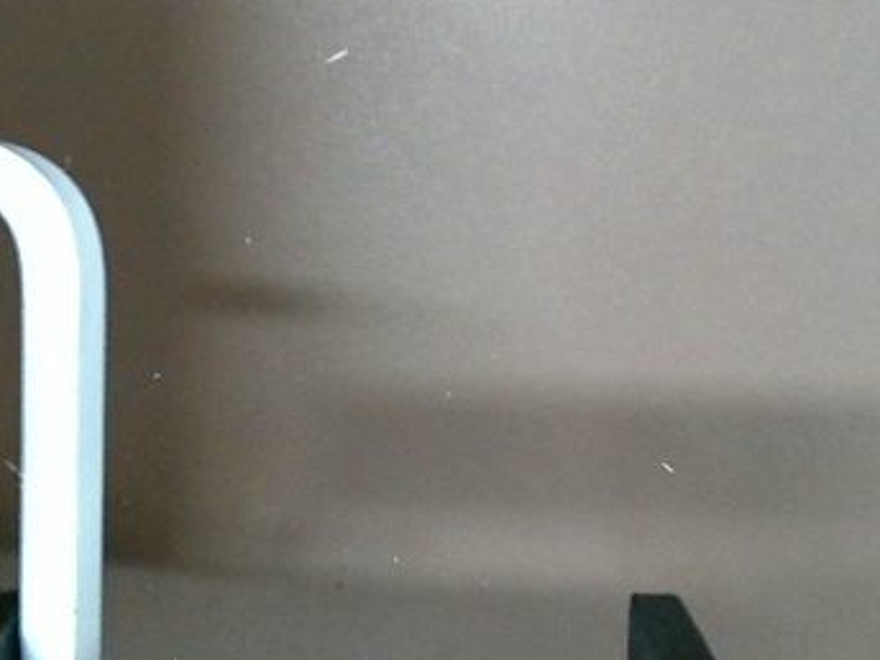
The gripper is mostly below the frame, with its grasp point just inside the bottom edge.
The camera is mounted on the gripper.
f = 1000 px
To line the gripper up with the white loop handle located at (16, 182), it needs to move 4.1 cm to the left.
